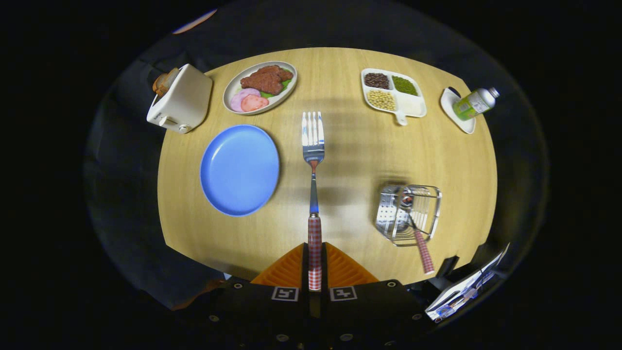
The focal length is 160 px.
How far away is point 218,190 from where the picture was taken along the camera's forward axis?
0.320 metres

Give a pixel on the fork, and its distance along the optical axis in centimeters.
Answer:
(313, 146), 15.5 centimeters

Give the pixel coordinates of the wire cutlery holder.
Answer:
(409,212)

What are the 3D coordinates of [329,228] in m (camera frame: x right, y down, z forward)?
(0.028, 0.104, 0.296)

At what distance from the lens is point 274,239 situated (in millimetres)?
310

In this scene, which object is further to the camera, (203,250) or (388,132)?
(203,250)

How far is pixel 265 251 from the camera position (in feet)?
1.024

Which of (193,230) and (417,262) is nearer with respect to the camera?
(417,262)

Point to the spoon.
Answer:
(419,241)

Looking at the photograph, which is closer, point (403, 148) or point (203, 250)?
point (403, 148)

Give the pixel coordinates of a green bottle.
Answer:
(475, 103)

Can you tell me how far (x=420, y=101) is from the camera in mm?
273

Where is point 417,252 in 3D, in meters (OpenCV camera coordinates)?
(0.229, 0.183, 0.268)

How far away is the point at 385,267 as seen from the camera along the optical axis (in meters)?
0.277

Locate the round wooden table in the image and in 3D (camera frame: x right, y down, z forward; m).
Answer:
[349, 160], at (0.065, -0.045, 0.297)

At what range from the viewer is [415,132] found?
282 millimetres

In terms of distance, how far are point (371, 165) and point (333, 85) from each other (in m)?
0.233

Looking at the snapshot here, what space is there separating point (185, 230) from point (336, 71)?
671 mm

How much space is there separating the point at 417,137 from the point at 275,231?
14.96 inches

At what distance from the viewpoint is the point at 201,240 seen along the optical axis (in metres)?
0.336

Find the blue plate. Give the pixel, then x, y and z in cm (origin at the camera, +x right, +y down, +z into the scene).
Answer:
[239, 169], at (-16.5, -3.0, 31.8)

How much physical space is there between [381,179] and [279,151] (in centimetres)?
21.4

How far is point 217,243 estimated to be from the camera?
32.9 cm
